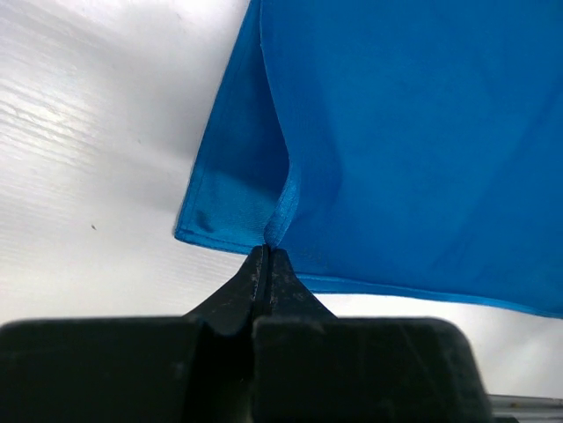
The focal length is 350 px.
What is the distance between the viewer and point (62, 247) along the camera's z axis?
0.185 m

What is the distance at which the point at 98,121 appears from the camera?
16.3 centimetres

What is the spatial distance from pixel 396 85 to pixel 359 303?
0.176 meters

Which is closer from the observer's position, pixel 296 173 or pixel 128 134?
pixel 128 134

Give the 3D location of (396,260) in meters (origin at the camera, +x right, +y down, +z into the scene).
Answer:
(0.089, 0.035, 0.272)

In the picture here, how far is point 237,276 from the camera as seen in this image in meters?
0.106

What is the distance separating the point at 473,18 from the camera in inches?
7.78

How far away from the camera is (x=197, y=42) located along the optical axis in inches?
6.37

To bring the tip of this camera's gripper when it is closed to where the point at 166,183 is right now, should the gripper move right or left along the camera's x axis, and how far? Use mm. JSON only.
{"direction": "left", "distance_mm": 59}

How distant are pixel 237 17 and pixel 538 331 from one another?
0.515 meters

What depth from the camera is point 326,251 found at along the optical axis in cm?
24.2

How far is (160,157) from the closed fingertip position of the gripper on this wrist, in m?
0.082

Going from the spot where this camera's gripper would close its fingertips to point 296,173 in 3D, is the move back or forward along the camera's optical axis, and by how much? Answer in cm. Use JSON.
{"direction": "forward", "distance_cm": 4.6}

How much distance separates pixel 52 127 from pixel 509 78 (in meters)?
0.272

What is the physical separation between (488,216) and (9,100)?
1.072 feet

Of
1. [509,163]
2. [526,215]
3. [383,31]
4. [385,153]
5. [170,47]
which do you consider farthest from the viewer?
[526,215]

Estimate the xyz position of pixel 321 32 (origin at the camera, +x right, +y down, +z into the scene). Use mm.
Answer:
(19, -93, 173)

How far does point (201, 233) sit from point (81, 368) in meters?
0.181

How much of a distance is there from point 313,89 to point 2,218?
0.171 m

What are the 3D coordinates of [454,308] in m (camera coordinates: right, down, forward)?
(0.173, 0.094, 0.348)

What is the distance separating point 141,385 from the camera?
3.0cm

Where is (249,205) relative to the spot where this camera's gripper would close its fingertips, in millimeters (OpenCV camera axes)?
(-15, -23, 59)

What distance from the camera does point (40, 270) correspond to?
0.187 metres

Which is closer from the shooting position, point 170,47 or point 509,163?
point 170,47

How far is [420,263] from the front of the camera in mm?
284

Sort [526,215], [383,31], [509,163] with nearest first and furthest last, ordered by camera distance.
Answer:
[383,31] → [509,163] → [526,215]

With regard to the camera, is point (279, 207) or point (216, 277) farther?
point (216, 277)
